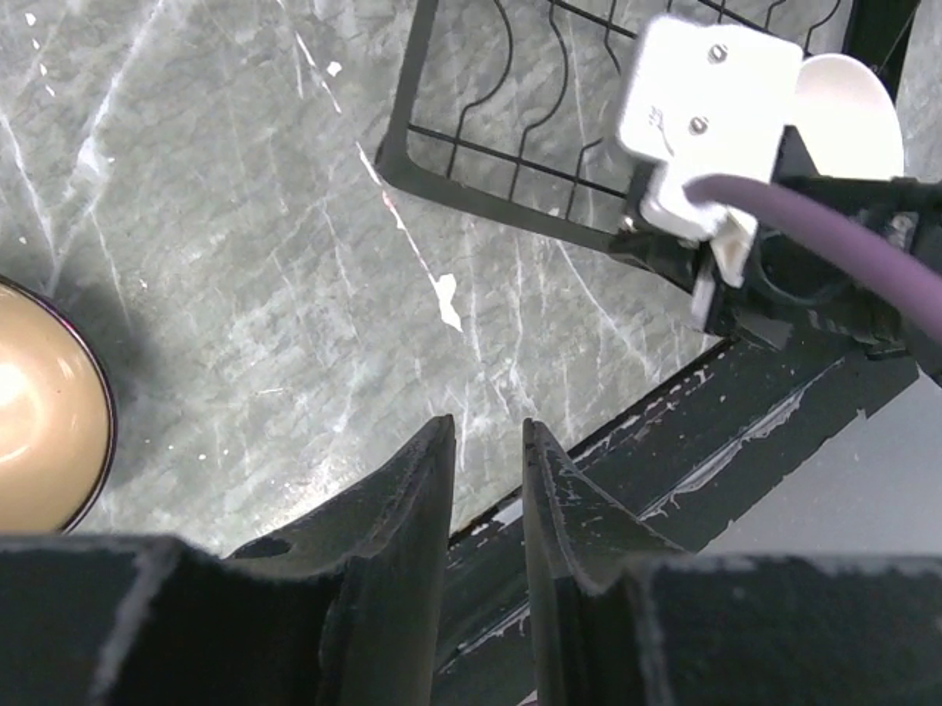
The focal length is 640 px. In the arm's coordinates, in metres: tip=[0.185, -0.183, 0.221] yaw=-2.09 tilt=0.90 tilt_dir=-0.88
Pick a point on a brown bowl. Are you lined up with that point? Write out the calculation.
Brown bowl: pixel (2, 393)
Going straight down, the gripper lands at: (344, 363)
Offset right in the image ≈ -0.151 m
Offset up in the image ≈ -0.009 m
Image right, in the arm's axes = (cos(yaw), sin(yaw)) = (cos(-2.09), sin(-2.09)) = (-0.496, -0.868)
Image up, in the arm's axes = (-sin(yaw), cos(yaw)) = (0.868, -0.496)
Move = offset right × image right + offset up × image up = -0.151 × (-0.496, -0.868) + (-0.009) × (0.868, -0.496) = (0.067, 0.136) m
New position = tip + move = (0.185, -0.183) + (0.067, 0.136) = (0.252, -0.047) m
Length of the move = √(0.067² + 0.136²) = 0.152 m
Lined up (within 0.02 m)? 0.152 ≥ 0.02, so no
